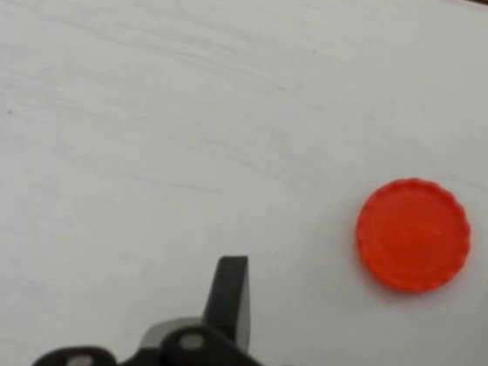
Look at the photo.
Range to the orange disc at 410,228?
approx. 0.179 meters

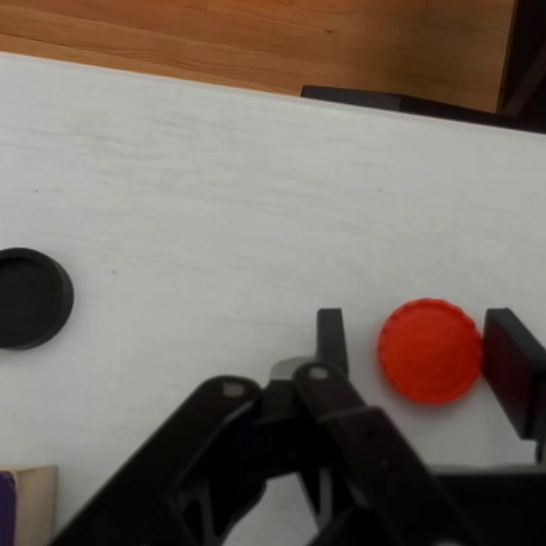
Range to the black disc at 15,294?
approx. 0.172 meters

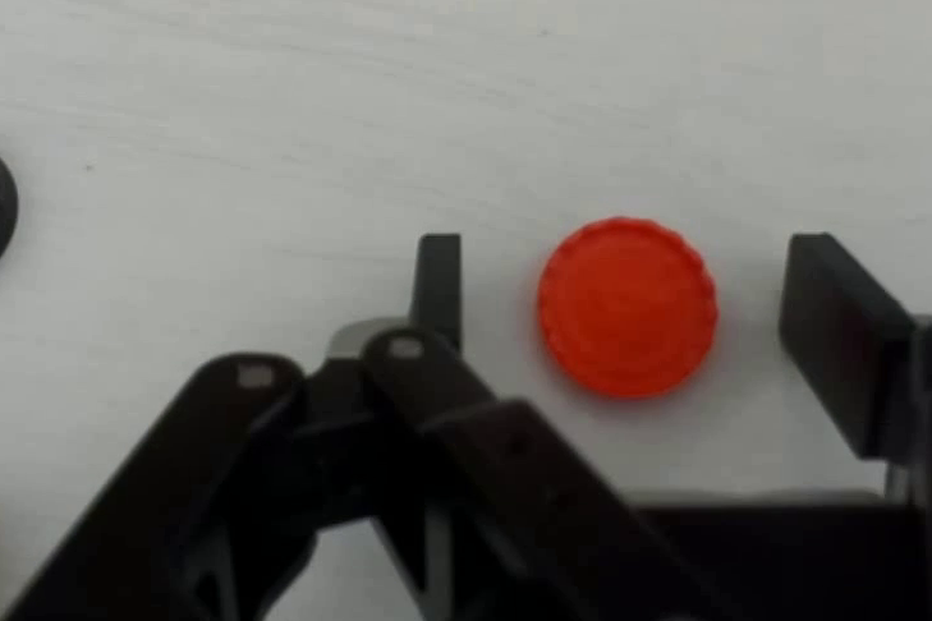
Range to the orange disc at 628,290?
approx. 0.168 meters

